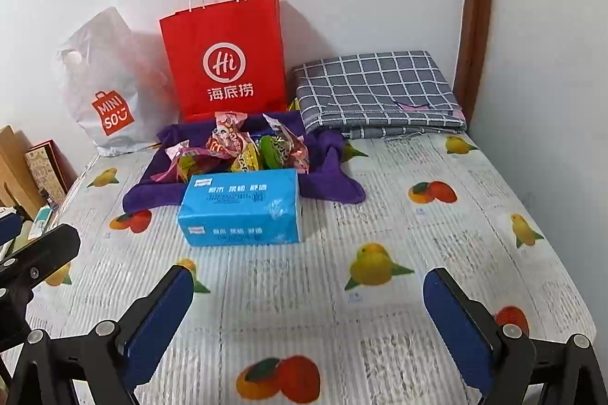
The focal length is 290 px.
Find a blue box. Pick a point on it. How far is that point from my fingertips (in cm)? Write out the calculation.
Where the fingertips would meet: at (311, 267), depth ≈ 12.9 cm
Blue box: at (224, 208), depth ≈ 34.2 cm
Forward = object depth − fingertip depth = 34.2 − 12.9 = 21.3 cm
Right of the fingertips ≈ -10.5 cm
Down from the fingertips ≈ -1.1 cm
Distance = √(forward² + right² + down²) = √(21.3² + (-10.5)² + (-1.1)²) = 23.8 cm
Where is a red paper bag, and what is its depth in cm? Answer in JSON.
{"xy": [224, 50], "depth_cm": 48.3}
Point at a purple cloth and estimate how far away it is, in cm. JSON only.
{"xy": [325, 181], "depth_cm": 41.7}
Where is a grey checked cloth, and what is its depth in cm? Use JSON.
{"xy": [391, 94], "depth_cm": 58.2}
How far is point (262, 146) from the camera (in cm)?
43.6
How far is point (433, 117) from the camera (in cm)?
52.7
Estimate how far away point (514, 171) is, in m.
0.559
